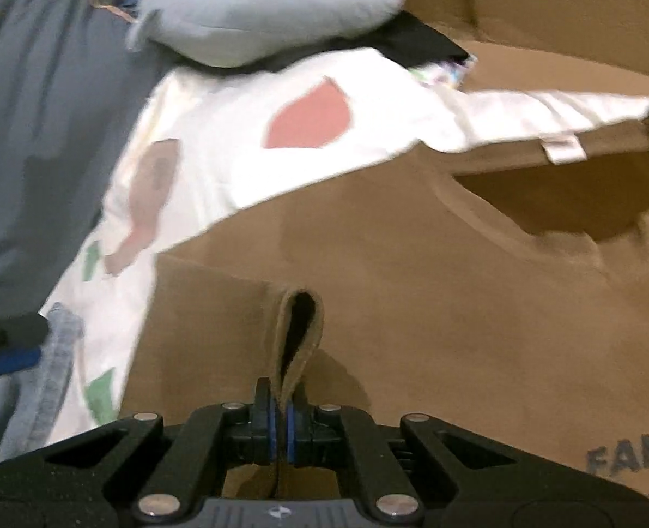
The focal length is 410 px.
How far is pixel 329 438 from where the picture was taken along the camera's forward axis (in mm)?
90

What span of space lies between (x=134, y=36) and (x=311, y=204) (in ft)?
0.879

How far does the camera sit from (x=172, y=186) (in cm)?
34.4

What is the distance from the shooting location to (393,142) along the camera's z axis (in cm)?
27.6

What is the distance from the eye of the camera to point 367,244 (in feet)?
0.770

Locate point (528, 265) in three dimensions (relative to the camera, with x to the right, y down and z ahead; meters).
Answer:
(0.105, -0.001, 0.191)

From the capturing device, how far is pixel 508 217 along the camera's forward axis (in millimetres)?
213

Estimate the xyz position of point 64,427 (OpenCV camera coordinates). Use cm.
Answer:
(-20.2, 12.6, 25.2)

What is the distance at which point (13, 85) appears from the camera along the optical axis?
12.24 inches

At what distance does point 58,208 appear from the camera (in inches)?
14.62

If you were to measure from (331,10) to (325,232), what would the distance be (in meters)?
0.226

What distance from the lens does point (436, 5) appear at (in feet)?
1.385

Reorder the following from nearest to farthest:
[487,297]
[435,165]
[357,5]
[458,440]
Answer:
[458,440], [487,297], [435,165], [357,5]

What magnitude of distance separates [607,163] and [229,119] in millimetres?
292

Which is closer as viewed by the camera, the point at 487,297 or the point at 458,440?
the point at 458,440

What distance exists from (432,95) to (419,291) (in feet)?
0.607

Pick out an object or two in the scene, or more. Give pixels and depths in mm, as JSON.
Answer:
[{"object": "white patterned bedsheet", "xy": [232, 151], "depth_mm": 314}, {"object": "brown T-shirt", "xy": [423, 304], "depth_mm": 205}]

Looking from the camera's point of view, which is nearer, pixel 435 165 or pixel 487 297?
pixel 487 297
